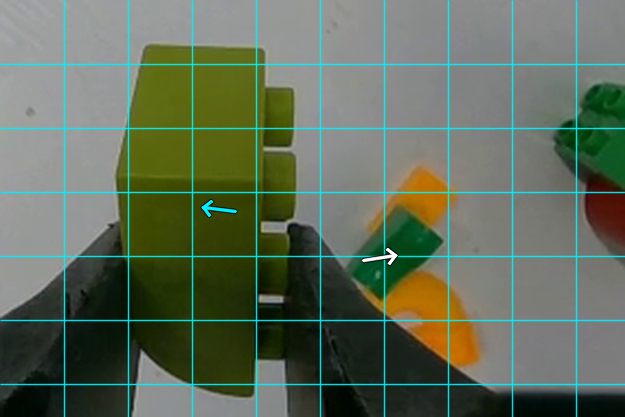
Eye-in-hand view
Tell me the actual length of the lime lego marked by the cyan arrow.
55 mm
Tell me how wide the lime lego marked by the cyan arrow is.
25 mm
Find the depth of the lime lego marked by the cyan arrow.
117 mm
